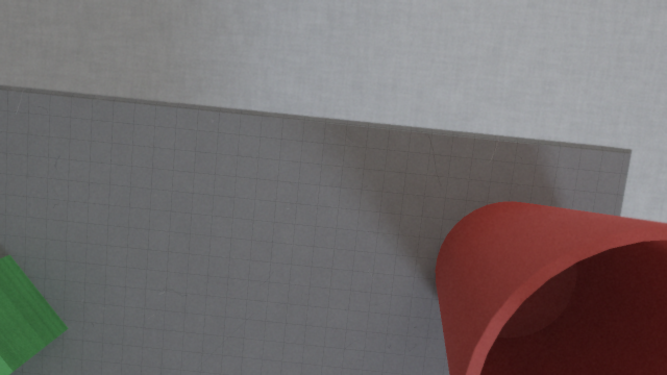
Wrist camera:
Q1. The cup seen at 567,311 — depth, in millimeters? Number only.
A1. 231

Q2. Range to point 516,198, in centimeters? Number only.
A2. 23.2

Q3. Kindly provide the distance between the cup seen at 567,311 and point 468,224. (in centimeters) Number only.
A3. 6.2

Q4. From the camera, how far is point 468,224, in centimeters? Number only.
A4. 21.4

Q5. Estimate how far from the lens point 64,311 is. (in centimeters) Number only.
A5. 24.3

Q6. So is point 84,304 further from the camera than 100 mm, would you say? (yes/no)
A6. yes

